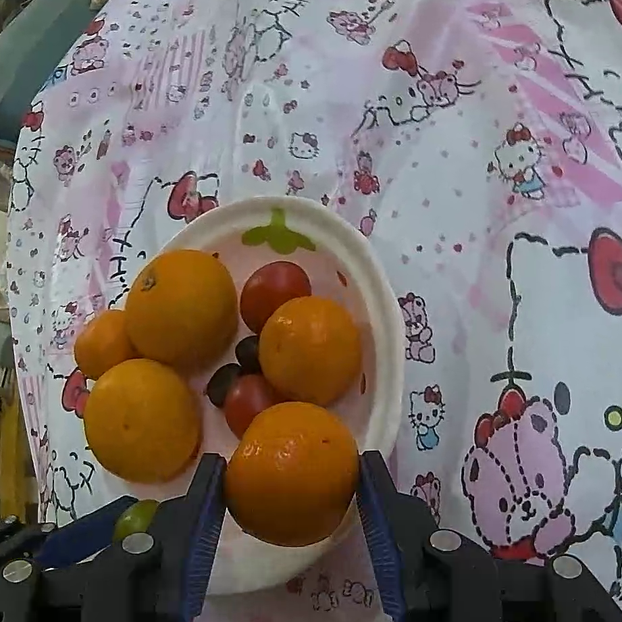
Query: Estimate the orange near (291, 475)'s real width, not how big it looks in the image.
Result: Approx. 0.034 m.
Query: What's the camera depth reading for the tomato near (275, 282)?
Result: Approx. 0.185 m.
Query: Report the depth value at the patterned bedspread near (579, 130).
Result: Approx. 0.122 m.
